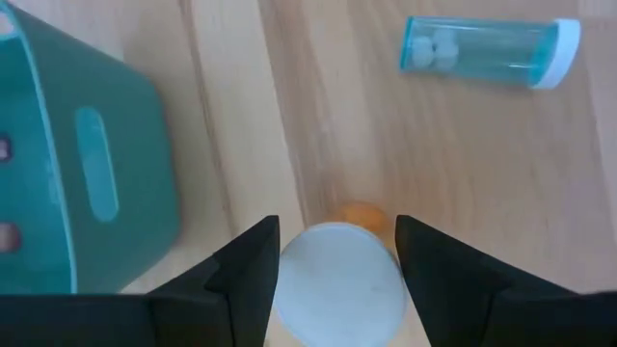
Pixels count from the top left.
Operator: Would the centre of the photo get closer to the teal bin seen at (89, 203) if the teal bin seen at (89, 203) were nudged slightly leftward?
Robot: No.
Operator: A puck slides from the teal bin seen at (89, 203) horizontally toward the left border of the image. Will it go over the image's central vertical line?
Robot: No.
